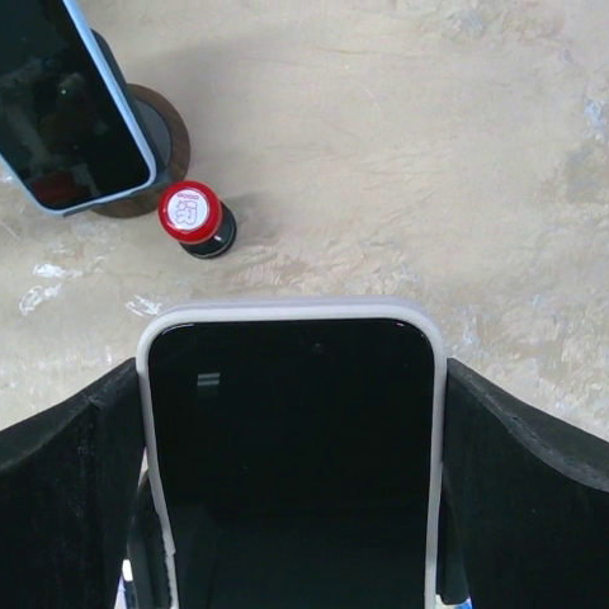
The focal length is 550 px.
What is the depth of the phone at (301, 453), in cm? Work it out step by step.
Physical size ≈ 7.1 cm
Endpoints: (147, 453), (440, 453)
Size in pixels = 440 - 147 = 293 px
Depth = focal length · physical size / size in pixels = 550 · 7.1 / 293 = 13.3 cm
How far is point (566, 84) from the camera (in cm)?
39.1
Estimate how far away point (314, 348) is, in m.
0.13
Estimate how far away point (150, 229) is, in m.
0.38
